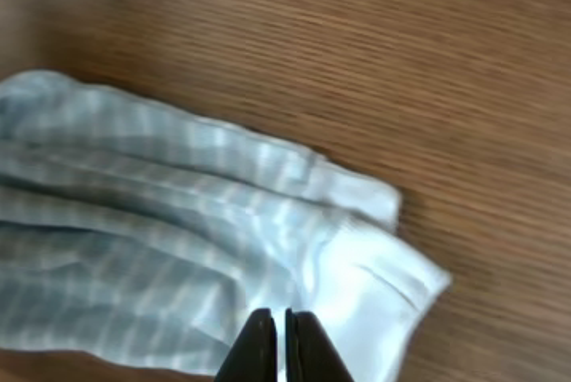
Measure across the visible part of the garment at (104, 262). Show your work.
Real size ~ 9.5 cm
Edge pixels: (90, 353), (131, 95)
Size in the image = sqrt((131 - 90)**2 + (353 - 95)**2) = 261 px
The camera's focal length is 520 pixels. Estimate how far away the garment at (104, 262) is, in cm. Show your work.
Depth = focal length * real size / size in the image = 520 * 9.5 / 261 = 18.9 cm
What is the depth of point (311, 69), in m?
0.18
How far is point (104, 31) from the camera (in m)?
0.19
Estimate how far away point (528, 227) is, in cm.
16.9
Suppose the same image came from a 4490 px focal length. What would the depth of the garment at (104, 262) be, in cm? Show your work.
Depth = focal length * real size / size in the image = 4490 * 9.5 / 261 = 163.4 cm
